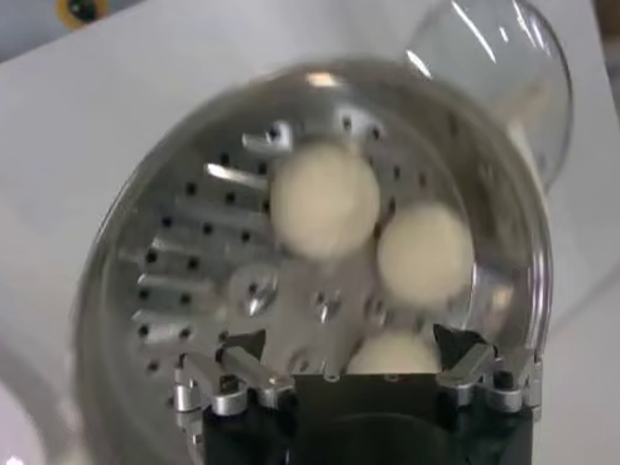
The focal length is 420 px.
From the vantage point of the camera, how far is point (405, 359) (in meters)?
0.30

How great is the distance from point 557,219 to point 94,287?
1.981 feet

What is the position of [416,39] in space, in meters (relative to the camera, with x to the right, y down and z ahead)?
(0.122, -0.221, 0.473)

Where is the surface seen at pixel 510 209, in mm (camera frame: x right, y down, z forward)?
(139, -16, 280)

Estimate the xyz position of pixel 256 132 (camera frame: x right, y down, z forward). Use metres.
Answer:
(-0.033, -0.063, 0.266)

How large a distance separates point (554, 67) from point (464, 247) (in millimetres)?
420

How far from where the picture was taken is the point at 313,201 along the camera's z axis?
25.7 centimetres

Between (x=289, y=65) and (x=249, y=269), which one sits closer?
(x=249, y=269)

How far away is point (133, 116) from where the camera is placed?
38.0cm

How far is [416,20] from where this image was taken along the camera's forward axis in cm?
47.0

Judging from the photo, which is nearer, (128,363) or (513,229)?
(128,363)

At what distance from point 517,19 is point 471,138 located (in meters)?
0.38

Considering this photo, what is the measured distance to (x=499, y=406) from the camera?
0.14m

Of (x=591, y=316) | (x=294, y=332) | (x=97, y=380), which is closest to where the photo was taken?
(x=97, y=380)

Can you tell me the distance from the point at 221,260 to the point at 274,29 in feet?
0.86

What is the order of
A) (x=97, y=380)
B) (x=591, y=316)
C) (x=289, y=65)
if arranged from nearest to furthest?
(x=97, y=380), (x=289, y=65), (x=591, y=316)

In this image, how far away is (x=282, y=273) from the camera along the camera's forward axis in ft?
0.94

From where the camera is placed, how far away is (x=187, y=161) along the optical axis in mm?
253

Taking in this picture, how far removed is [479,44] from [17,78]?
485 mm

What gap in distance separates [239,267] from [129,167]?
17.8 cm

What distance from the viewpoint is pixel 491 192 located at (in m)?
0.28

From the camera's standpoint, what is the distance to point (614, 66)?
115.8cm

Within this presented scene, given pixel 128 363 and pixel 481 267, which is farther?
pixel 481 267
